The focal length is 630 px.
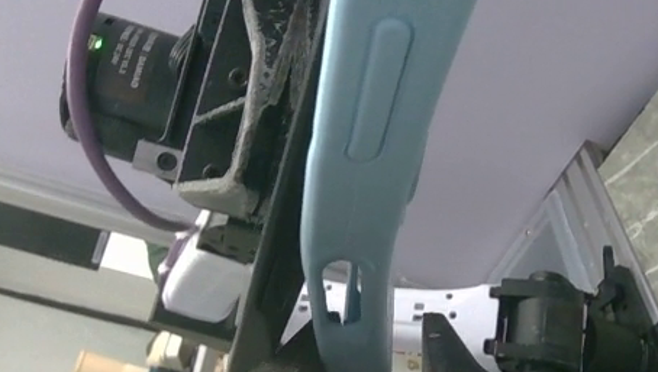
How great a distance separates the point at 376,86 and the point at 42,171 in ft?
2.659

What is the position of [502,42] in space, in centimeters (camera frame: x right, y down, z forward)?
(18.7, -15.3, 67.2)

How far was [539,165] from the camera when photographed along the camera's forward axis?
0.763 metres

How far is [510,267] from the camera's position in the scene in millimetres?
824

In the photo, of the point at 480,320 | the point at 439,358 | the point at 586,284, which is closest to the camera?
the point at 439,358

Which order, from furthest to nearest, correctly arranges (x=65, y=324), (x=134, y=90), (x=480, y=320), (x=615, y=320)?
1. (x=65, y=324)
2. (x=615, y=320)
3. (x=480, y=320)
4. (x=134, y=90)

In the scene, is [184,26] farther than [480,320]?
Yes

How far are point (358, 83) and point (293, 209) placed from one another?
0.234 ft

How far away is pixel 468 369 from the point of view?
3.91 inches

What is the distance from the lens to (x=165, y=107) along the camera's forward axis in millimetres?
271

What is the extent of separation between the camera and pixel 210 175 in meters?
0.194

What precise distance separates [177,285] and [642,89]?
541 mm

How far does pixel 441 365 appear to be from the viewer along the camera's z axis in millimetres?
102

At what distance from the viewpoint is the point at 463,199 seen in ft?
2.631

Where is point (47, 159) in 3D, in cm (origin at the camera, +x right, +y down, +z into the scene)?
(-33.2, -2.9, 79.6)

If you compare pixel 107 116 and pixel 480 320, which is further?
pixel 480 320

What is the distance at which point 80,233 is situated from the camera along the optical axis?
0.946m

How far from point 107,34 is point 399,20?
234 mm

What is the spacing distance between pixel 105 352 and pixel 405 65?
3439mm

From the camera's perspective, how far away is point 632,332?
52.0 cm

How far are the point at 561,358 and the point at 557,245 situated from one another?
0.943 ft

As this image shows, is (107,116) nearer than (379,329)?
No

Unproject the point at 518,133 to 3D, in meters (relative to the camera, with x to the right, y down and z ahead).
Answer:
(0.226, -0.062, 0.737)
